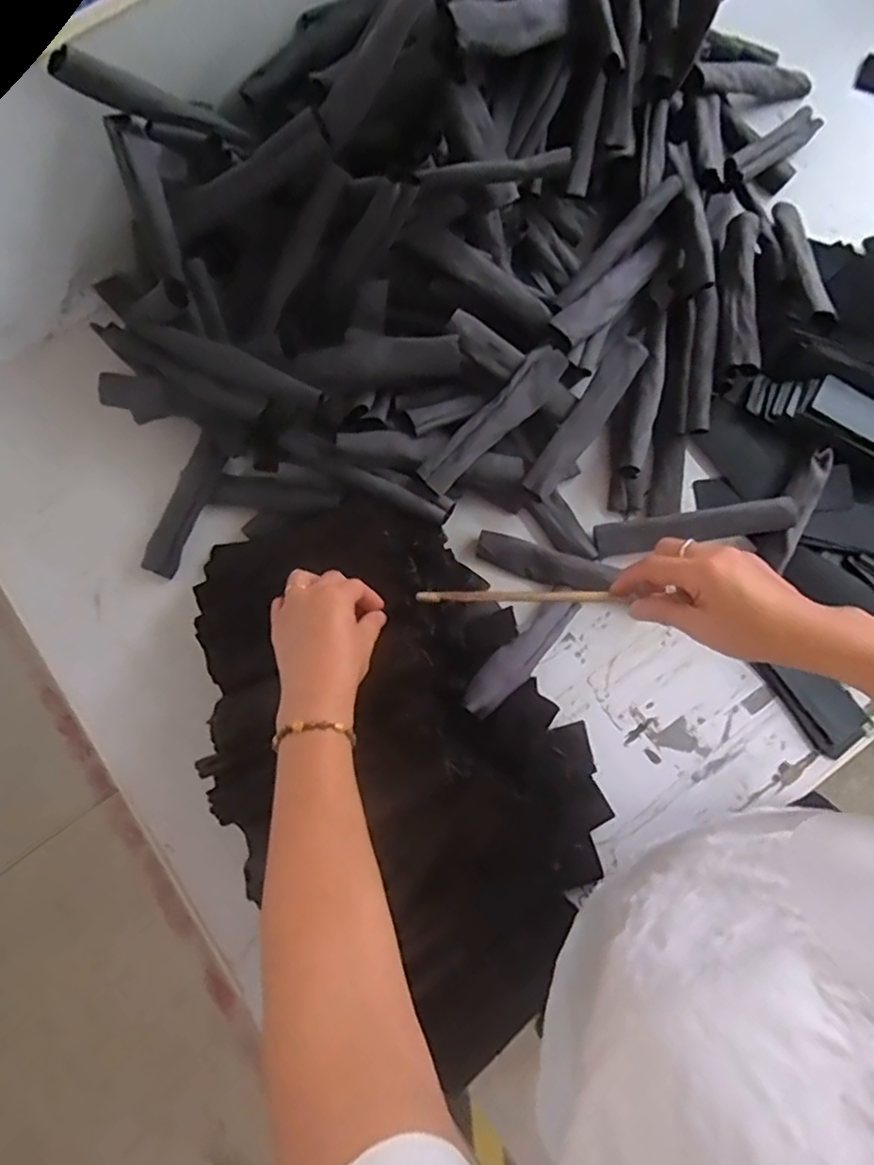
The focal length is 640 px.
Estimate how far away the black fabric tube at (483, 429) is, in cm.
63.8
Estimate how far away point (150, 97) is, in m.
0.54
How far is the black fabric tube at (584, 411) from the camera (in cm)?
65.1
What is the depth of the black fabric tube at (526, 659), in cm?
60.2
